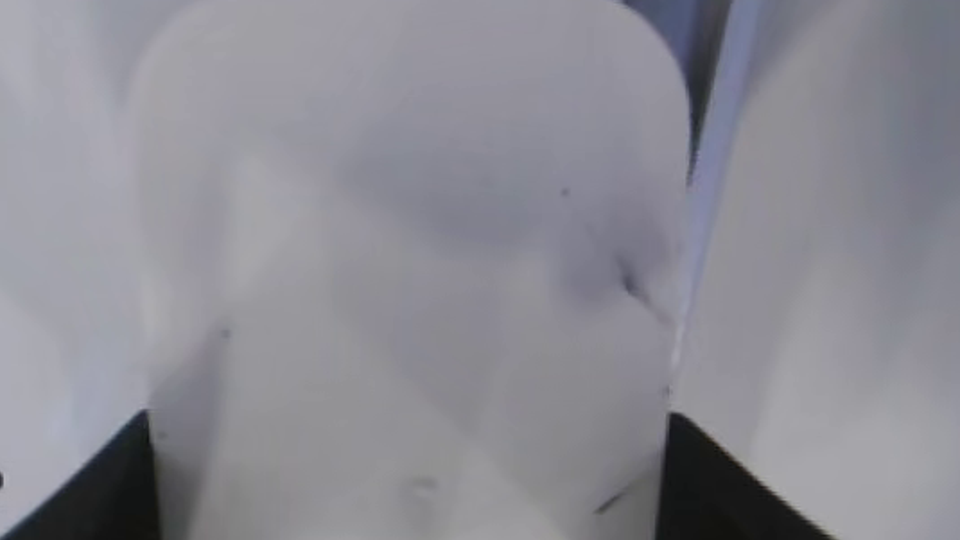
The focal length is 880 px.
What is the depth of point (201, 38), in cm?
9.2
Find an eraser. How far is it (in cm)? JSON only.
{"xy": [413, 334], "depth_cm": 9.9}
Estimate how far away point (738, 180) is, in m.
0.135
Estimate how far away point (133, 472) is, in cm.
9.9
